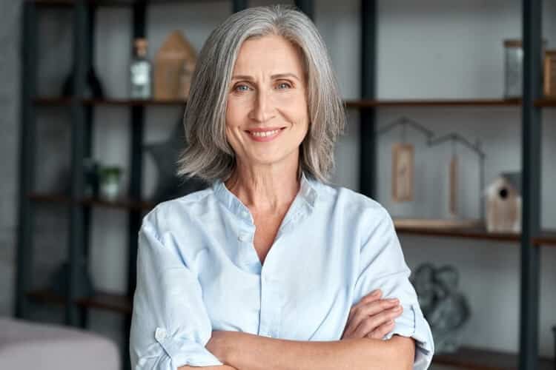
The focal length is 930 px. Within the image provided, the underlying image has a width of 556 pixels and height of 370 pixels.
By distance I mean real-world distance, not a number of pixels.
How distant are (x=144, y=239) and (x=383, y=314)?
18.9 inches

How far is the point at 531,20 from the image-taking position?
3.31 m

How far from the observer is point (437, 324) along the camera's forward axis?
3650mm

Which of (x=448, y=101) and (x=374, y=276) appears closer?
(x=374, y=276)

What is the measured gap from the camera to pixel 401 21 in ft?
13.0

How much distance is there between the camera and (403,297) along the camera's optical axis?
1.76 metres

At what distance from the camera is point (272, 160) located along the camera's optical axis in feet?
5.86

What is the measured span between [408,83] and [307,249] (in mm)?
2310

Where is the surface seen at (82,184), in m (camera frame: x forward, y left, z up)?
(4.64, 0.98, 0.00)

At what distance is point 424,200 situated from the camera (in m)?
3.94

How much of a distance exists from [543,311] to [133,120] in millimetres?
2259

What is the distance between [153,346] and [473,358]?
7.32 ft

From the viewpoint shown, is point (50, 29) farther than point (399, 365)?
Yes

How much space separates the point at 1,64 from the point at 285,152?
343 cm

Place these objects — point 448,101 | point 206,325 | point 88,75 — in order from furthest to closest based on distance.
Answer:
point 88,75
point 448,101
point 206,325

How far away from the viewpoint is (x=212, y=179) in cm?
191

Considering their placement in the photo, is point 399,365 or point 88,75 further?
point 88,75

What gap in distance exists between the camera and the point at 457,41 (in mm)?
3824

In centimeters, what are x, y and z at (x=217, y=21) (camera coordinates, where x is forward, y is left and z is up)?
(448, 29, 80)

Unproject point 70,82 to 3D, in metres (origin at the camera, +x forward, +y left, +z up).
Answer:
(4.73, 1.06, 0.52)

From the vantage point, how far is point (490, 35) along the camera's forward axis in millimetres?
3740

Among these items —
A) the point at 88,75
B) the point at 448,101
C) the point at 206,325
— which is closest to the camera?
the point at 206,325

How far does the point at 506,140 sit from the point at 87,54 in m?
2.28
